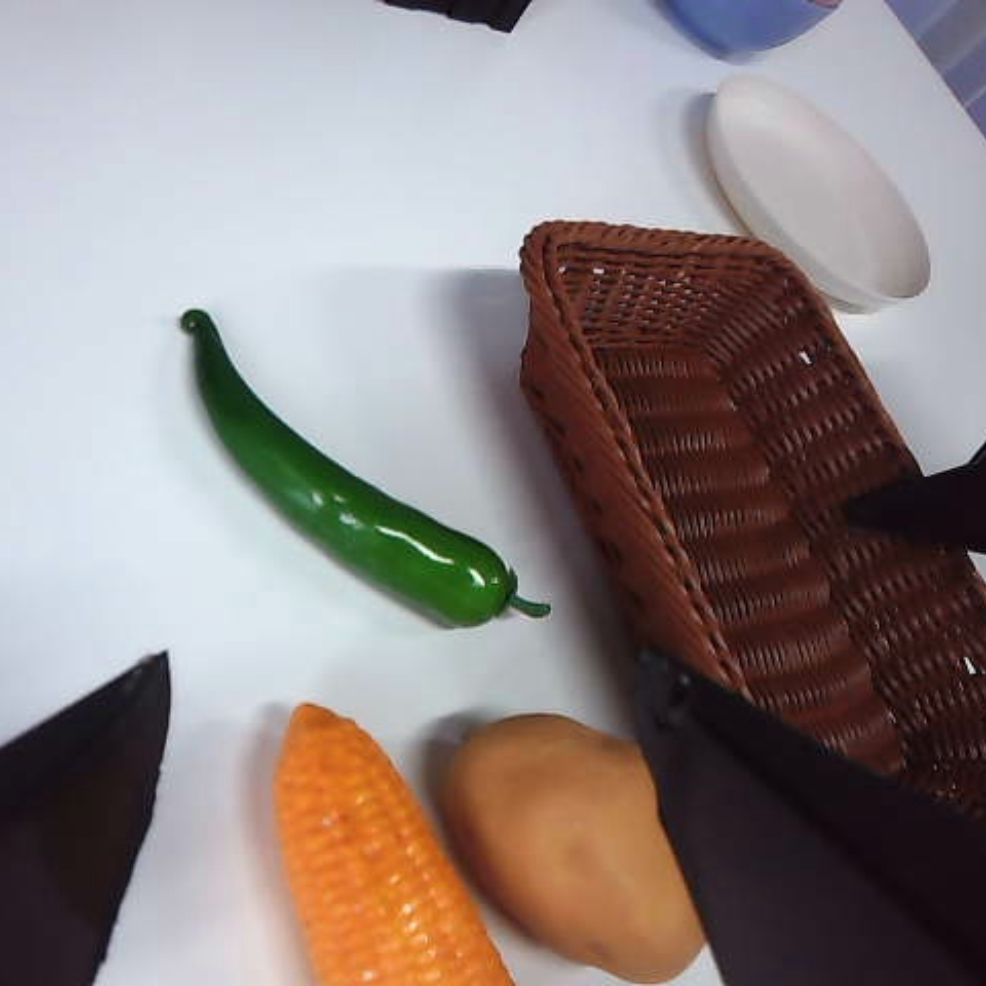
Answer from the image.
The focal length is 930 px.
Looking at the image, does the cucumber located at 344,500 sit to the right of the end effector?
no
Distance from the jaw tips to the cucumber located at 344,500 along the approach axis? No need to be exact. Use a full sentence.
The along-axis distance from the fingertips to the cucumber located at 344,500 works out to 19 cm.
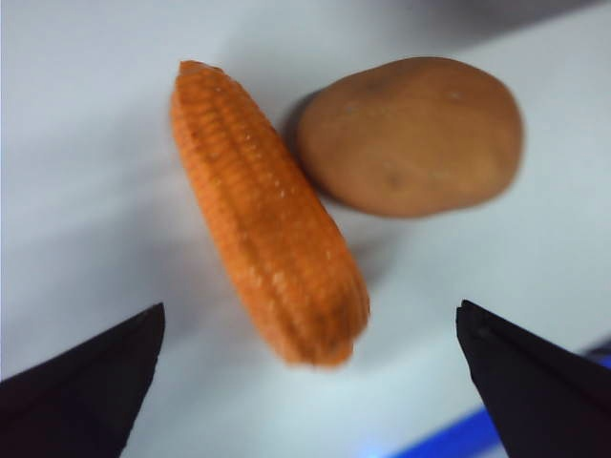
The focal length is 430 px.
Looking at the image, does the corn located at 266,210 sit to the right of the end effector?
no
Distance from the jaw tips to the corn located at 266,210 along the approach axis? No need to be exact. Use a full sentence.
The along-axis distance from the fingertips to the corn located at 266,210 works out to 3 cm.
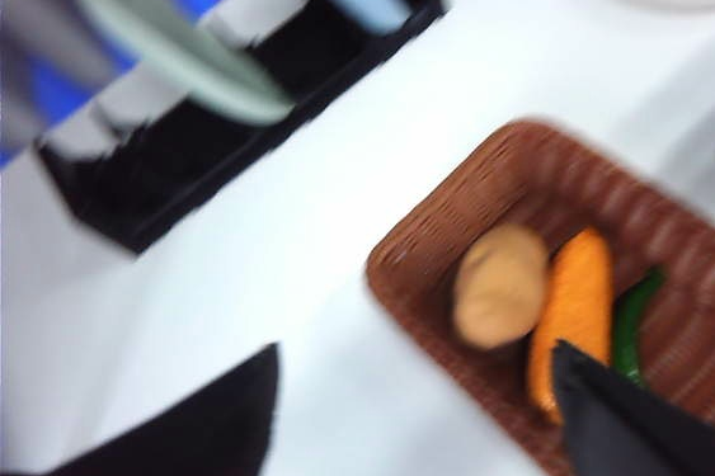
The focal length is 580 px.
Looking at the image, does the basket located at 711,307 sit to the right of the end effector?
yes
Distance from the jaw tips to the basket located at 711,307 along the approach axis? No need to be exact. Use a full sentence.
The along-axis distance from the fingertips to the basket located at 711,307 works out to 25 cm.
